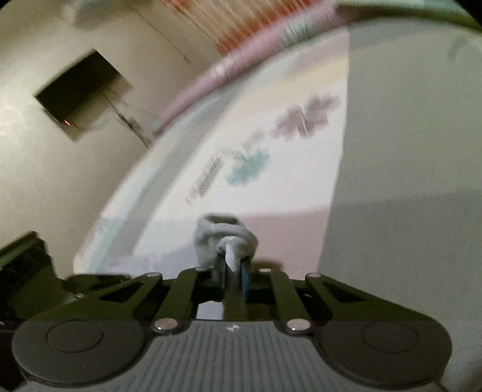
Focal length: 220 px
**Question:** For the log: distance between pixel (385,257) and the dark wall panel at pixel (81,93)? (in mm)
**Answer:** around 2101 mm

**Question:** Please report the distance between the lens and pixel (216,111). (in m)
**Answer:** around 0.636 m

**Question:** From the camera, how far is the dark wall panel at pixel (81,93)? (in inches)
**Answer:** around 54.1 in

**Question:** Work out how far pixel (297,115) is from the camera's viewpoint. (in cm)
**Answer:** around 29.1 cm

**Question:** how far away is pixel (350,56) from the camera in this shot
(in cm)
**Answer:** around 29.9 cm

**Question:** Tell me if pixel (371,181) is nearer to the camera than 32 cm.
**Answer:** yes

